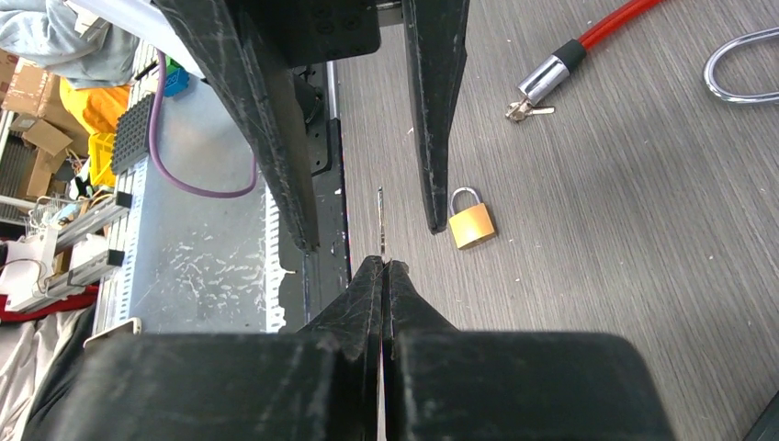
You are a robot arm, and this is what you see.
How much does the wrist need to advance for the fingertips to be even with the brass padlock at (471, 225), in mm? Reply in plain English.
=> The remaining forward travel before the fingers are even with the brass padlock at (471, 225) is 139 mm.
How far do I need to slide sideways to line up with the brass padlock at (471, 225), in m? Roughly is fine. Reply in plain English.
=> The left/right displacement of the brass padlock at (471, 225) relative to the tool tip is 0.07 m right.
